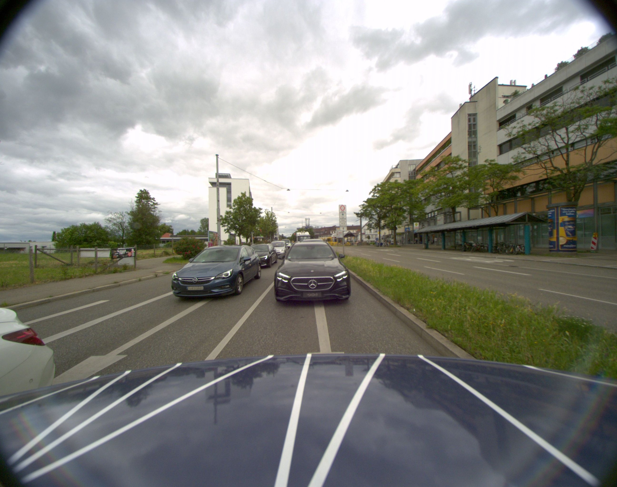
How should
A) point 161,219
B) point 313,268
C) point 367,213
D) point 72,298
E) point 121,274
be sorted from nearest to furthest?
point 313,268
point 72,298
point 121,274
point 367,213
point 161,219

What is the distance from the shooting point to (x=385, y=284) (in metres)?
6.68

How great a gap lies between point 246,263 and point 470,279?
945 cm

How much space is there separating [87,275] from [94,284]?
2003 mm

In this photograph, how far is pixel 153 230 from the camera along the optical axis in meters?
50.3

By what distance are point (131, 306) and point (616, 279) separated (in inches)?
745

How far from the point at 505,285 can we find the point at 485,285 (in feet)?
2.40

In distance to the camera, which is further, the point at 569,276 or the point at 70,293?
the point at 569,276

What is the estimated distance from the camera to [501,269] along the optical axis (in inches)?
517

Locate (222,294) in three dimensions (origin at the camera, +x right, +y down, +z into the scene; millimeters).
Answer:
(-2265, 1254, 5656)

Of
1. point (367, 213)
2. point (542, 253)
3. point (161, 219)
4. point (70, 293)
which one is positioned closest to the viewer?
point (70, 293)

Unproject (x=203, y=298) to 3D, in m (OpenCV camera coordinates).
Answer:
(-2.69, 1.34, 5.51)

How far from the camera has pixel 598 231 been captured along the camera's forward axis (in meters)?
21.0

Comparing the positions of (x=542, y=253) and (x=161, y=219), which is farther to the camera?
(x=161, y=219)

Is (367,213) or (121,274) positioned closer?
(121,274)

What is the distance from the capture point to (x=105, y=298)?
694 centimetres

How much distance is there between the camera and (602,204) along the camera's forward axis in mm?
20784

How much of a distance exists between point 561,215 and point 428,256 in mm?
9853

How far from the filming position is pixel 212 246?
31.9 meters

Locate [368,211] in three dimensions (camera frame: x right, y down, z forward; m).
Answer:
(13.10, -7.57, 47.97)

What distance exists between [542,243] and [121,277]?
39.9 meters

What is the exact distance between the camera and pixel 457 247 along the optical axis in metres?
32.1

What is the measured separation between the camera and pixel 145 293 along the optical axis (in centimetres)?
756
